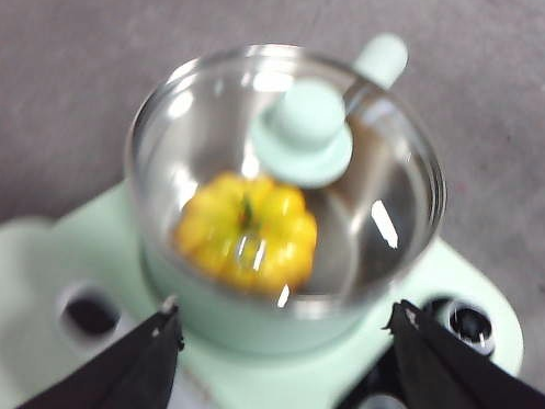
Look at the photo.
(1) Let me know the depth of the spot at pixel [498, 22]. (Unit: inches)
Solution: I'd estimate 22.9 in.
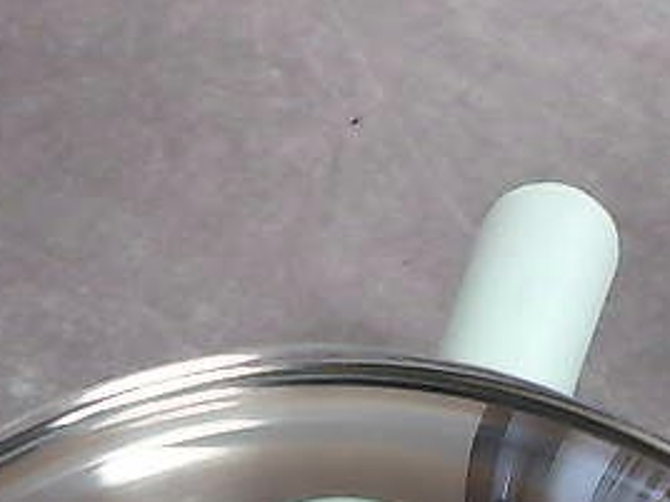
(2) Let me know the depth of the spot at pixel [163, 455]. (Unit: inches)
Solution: I'd estimate 6.0 in.
